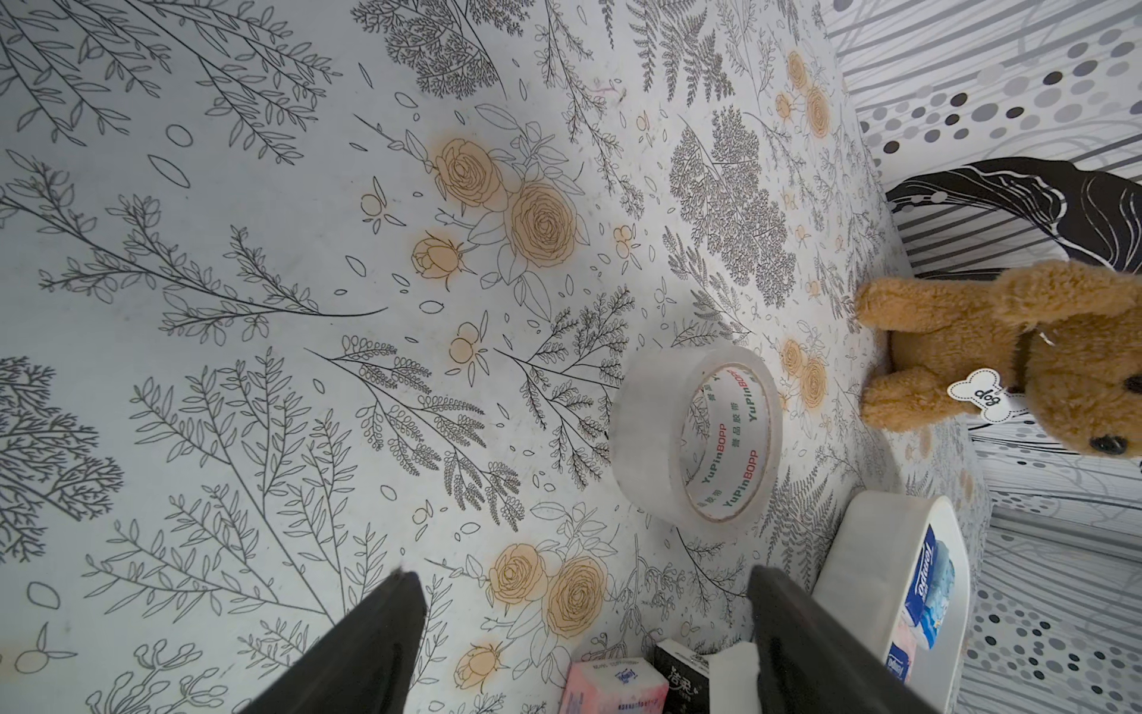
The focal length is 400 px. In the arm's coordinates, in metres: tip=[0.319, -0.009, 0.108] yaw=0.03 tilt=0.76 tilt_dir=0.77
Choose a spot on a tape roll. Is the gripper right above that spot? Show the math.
Tape roll: at (715, 410)
Spot straight below the gripper: (449, 485)
Error right in the image ≈ 0.173 m
Error up in the image ≈ 0.021 m
Image right, in the arm's axes = (cos(yaw), sin(yaw)) = (cos(0.03), sin(0.03)) = (1.000, 0.030)
Image up, in the arm's axes = (-sin(yaw), cos(yaw)) = (-0.030, 1.000)
Move = error right · image right + error up · image up = 0.173 · (1.000, 0.030) + 0.021 · (-0.030, 1.000) = (0.172, 0.026) m
Target = tip + move = (0.319, -0.009) + (0.172, 0.026) = (0.491, 0.017) m
Length of the move = √(0.172² + 0.026²) = 0.174 m
Lined up (within 0.02 m)? 0.174 ≥ 0.02, so no
